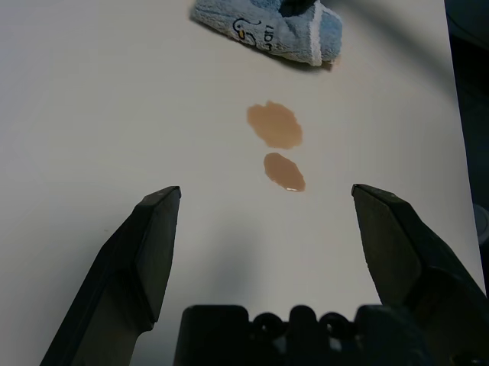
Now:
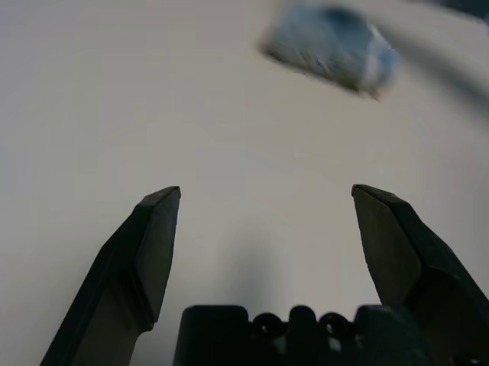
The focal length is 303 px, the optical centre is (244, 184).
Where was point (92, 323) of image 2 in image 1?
on the gripper
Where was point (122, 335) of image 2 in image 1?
on the gripper
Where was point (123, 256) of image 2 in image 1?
on the gripper
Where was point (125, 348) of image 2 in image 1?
on the gripper
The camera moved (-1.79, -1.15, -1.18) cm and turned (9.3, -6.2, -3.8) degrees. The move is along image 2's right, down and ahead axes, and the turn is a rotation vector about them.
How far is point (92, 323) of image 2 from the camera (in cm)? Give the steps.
Match in image 1: it moves with the camera, so can't triangulate
Estimated depth ≈ 6.4 cm
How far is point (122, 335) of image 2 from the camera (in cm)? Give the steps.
Match in image 1: it moves with the camera, so can't triangulate
Estimated depth ≈ 7.7 cm
